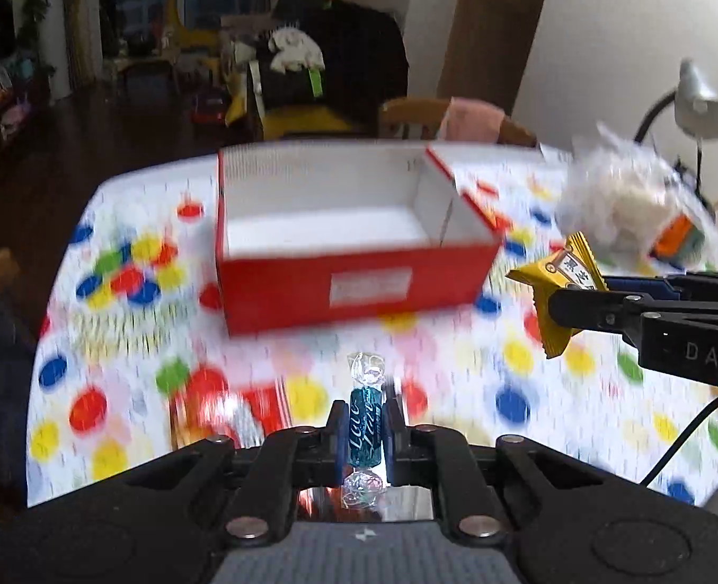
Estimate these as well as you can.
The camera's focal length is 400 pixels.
Q1. Estimate how far from the lens the spot at pixel (672, 197) is. Report lengths in millimeters. No need to be exact. Don't use digits.
A1. Four hundred thirty-eight millimetres

Q2. What distance separates the spot at pixel (175, 129) from the camera? Report lengths in millimeters. No need to be exact. Don't use digits.
A2. Two thousand four hundred twelve millimetres

Q3. What is the distance between the camera and the spot at pixel (33, 375)? Report lengths in millimeters. No need to be exact. Don't use digits.
A3. Three hundred sixteen millimetres

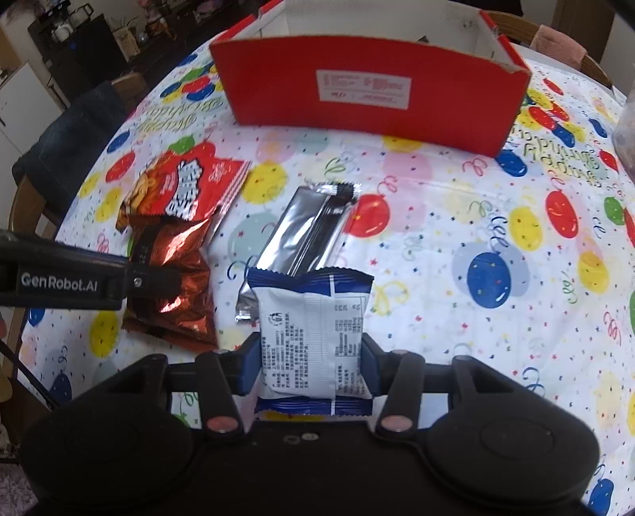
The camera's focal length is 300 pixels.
Q4. Estimate how far from the lens the spot at pixel (113, 189) is. Report lengths in millimeters. No need to be exact. Don't use digits.
A4. Two hundred ninety-two millimetres

Q5. What distance separates the spot at pixel (120, 381) from the camera? Report lengths in millimeters. No need to be exact. Don't use digits.
A5. Sixty-eight millimetres

Q6. What is the distance between the camera and the spot at pixel (160, 152)? Report lengths in millimeters. No need to be exact. Don't use digits.
A6. Three hundred three millimetres

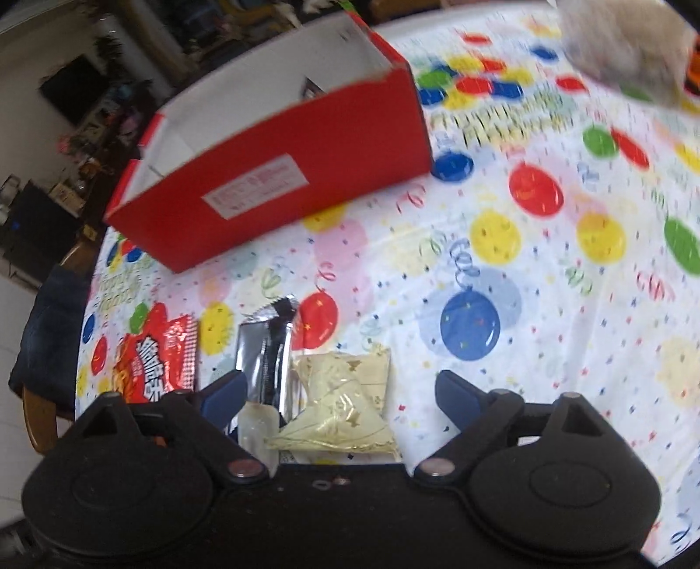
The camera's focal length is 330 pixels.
Q7. Estimate how far from the lens the spot at pixel (203, 277) is. Report lengths in millimeters. No need to be exact. Don't use digits.
A7. Three hundred three millimetres

Q8. What distance separates the spot at pixel (513, 361) from the camera? Report lengths in millimeters. No need to be exact. Don't use digits.
A8. One hundred seventy-five millimetres

Q9. What is the distance between the camera and the spot at pixel (470, 124)? Report lengths in millimeters. No need to be exact. Don't use digits.
A9. Two hundred sixty-five millimetres

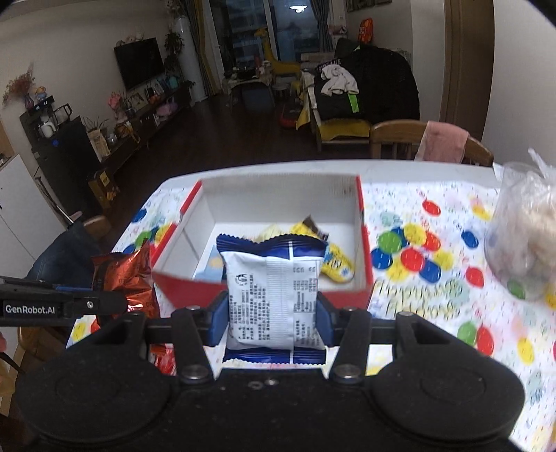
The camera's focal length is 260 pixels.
Q10. Estimate how far from the lens the spot at pixel (237, 206) is. Report lengths in millimeters. No need to be exact. Don't use digits.
A10. Four hundred eighty-two millimetres

Q11. What distance separates the spot at pixel (276, 269) from the camera? Report lengths in millimeters. No need to be exact. Don't use digits.
A11. One hundred thirty-four millimetres

Q12. What is the distance between the camera and the spot at pixel (451, 93)? Report lengths in millimeters. No need to be exact. Don't use digits.
A12. One thousand five hundred forty-two millimetres

